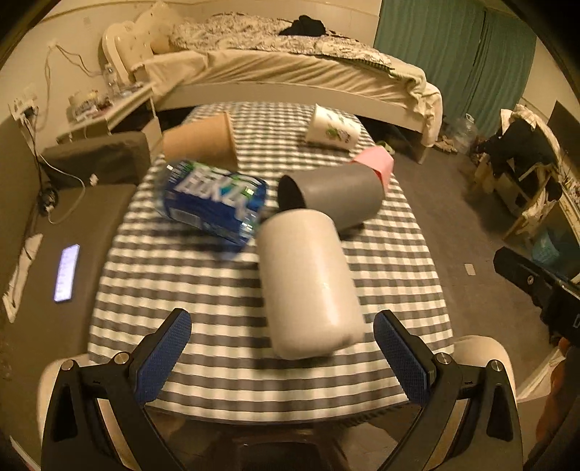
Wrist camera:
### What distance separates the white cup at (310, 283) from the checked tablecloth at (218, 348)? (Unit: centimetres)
approx. 9.9 centimetres

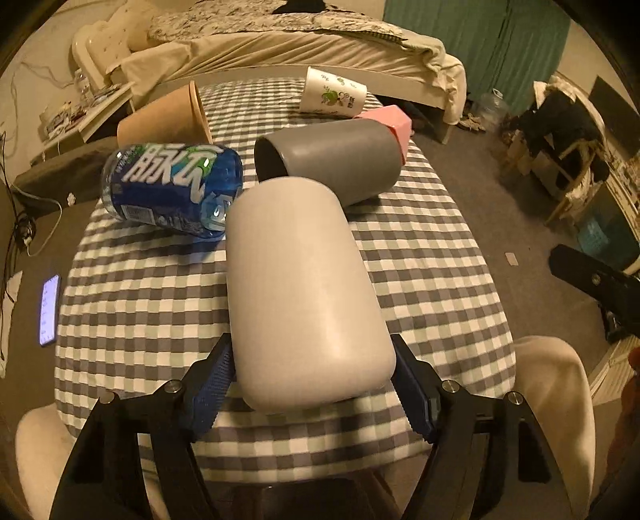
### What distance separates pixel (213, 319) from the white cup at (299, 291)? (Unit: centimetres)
approx. 8.7 centimetres

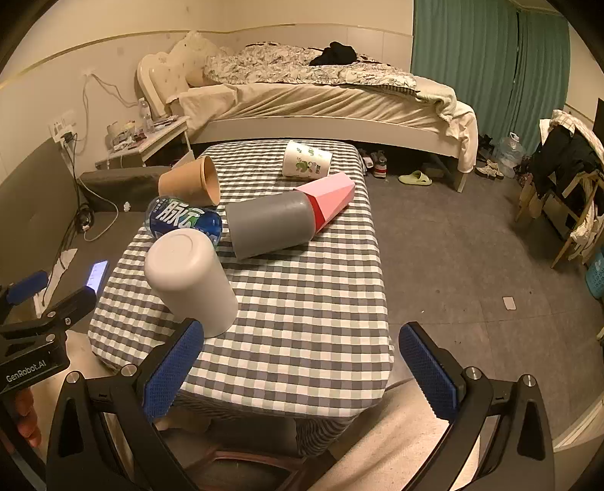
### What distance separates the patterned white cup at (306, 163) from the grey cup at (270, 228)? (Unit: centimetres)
approx. 18.0 centimetres

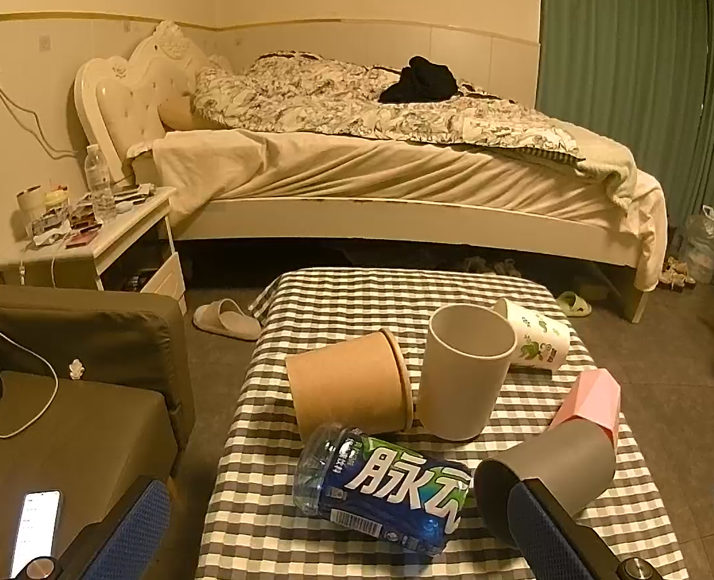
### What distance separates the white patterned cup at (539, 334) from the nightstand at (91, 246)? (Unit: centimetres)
approx. 91.0 centimetres

